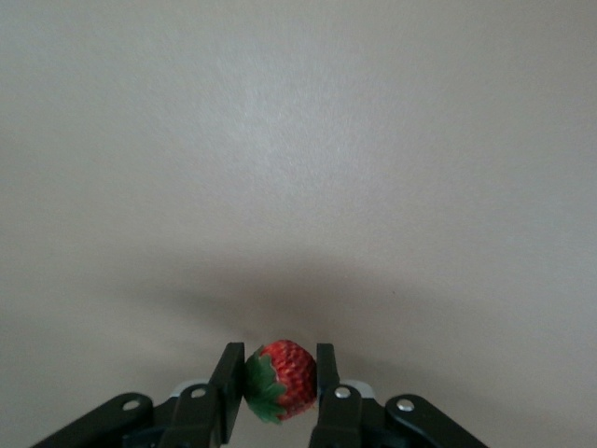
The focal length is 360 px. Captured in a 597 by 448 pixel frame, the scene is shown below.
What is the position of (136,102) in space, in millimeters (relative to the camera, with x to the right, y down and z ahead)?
(-91, -70, 199)

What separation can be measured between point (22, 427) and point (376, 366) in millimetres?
209

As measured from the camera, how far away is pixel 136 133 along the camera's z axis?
200 mm

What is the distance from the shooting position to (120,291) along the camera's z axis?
206 millimetres

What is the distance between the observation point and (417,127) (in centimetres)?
20.3

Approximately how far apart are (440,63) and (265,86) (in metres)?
0.10

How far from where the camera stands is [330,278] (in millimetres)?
208

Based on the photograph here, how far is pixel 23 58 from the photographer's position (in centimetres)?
19.6

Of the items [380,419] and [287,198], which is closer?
[380,419]

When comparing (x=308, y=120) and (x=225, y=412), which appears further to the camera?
(x=308, y=120)

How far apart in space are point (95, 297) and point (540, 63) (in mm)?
285

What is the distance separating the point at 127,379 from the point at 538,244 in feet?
0.83

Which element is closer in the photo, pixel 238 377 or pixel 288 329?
pixel 238 377

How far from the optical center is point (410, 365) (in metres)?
0.21

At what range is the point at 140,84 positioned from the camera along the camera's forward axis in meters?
0.20

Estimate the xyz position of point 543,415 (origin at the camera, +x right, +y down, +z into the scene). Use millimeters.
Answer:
(146, 113, 216)

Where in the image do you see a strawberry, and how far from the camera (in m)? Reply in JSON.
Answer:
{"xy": [283, 380], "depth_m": 0.145}

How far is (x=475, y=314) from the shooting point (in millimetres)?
211
